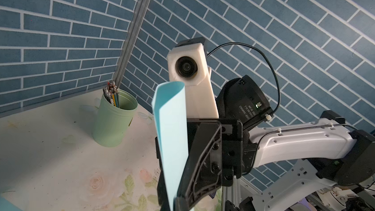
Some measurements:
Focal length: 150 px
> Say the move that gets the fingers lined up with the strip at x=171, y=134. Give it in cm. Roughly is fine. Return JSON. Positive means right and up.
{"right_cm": 0, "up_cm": 4}
